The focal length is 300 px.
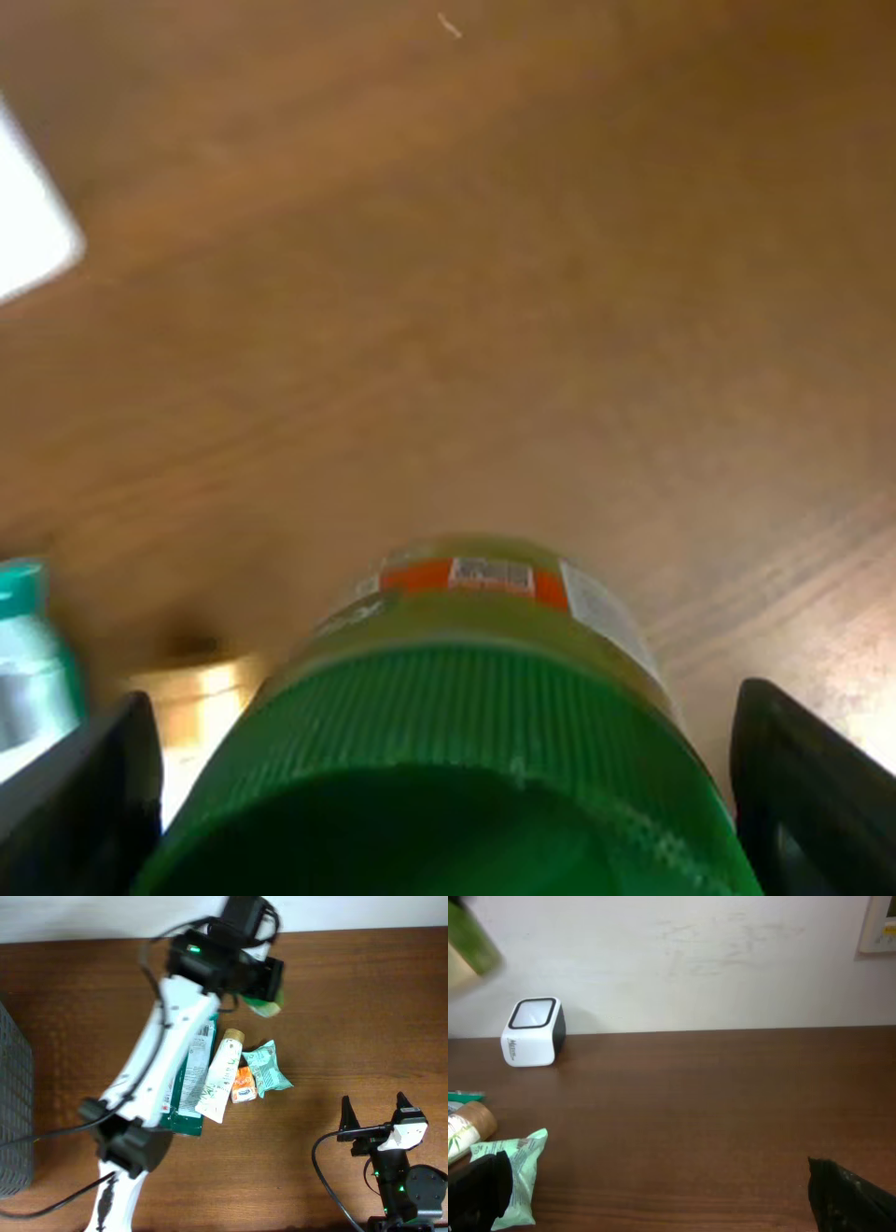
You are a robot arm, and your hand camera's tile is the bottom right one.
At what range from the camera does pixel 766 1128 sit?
0.372 meters

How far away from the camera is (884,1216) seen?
0.222 feet

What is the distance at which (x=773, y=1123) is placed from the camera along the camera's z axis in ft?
1.247

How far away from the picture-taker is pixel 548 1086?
0.463 m

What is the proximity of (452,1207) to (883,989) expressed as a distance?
0.732m

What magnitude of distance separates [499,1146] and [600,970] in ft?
1.274

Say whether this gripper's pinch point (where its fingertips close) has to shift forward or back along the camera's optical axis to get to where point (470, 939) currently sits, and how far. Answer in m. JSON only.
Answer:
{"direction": "forward", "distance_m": 0.127}

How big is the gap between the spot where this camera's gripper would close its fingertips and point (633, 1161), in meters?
0.248

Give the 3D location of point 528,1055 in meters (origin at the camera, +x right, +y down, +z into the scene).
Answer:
(-0.246, -0.014, 0.504)

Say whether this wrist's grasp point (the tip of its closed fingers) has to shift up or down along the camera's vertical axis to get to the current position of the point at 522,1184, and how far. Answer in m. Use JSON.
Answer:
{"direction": "down", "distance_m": 0.079}

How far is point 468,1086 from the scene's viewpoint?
46.9 cm

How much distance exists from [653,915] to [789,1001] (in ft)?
1.019

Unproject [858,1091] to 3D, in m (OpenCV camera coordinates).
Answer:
(0.258, 0.038, 0.434)

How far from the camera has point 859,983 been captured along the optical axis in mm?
602

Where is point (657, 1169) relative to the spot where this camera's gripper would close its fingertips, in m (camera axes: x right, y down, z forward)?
(-0.009, 0.077, 0.224)

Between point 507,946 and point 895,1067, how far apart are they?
70.6cm

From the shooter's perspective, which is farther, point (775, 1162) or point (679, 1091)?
point (679, 1091)

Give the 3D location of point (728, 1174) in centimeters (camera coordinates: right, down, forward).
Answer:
(5.7, 11.2, 31.2)

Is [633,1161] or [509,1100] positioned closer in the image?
[633,1161]

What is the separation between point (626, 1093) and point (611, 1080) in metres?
0.047

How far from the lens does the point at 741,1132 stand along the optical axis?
366 mm

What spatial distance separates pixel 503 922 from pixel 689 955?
352 mm

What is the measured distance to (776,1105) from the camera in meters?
0.410

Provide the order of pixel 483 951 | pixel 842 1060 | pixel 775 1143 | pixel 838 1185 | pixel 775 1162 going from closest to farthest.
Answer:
pixel 838 1185 → pixel 483 951 → pixel 775 1162 → pixel 775 1143 → pixel 842 1060

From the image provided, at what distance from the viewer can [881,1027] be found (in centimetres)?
62.7

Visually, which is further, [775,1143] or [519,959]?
[519,959]

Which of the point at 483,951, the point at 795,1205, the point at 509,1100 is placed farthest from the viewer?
the point at 509,1100
